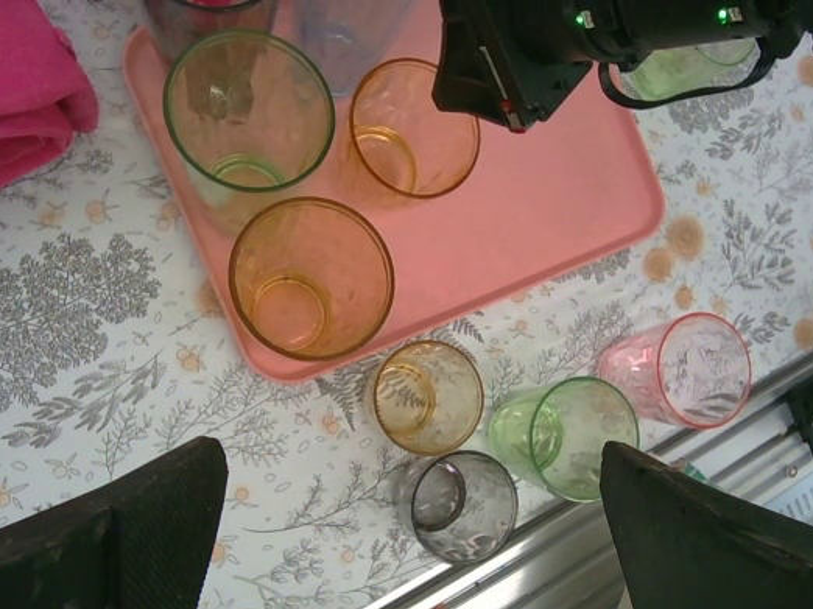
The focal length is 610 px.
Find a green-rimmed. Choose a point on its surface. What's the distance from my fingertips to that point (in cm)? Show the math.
Where the fingertips would meet: pixel (410, 452), depth ≈ 14.9 cm
Green-rimmed: pixel (552, 435), depth ≈ 48.6 cm
Forward = object depth - fingertip depth = 48.6 - 14.9 = 33.7 cm
Right of the fingertips ≈ 11.6 cm
Down from the fingertips ≈ 2.9 cm
Distance = sqrt(forward^2 + right^2 + down^2) = sqrt(33.7^2 + 11.6^2 + 2.9^2) = 35.8 cm
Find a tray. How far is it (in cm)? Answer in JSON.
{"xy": [558, 195], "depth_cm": 50.8}
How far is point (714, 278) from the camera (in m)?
0.552
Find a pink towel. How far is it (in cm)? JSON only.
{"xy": [3, 97], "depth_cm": 33.4}
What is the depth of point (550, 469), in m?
0.481
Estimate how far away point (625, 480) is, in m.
0.131
